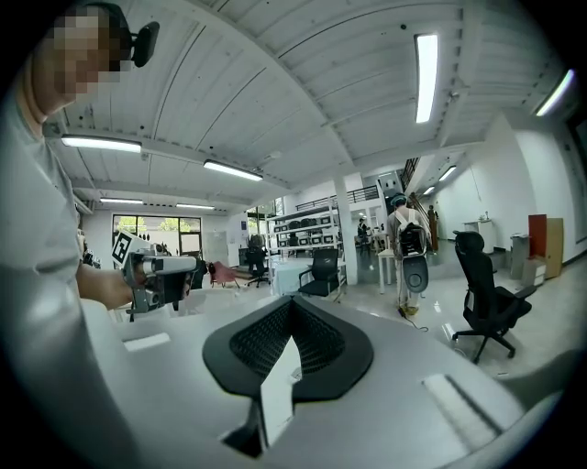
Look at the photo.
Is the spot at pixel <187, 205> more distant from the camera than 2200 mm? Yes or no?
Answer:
yes
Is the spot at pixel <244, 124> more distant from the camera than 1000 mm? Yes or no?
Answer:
yes
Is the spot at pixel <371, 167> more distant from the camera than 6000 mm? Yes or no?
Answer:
no
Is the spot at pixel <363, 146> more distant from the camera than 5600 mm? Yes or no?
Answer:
no
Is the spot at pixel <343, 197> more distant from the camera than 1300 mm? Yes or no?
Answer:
yes
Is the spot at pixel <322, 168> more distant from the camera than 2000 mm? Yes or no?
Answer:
yes
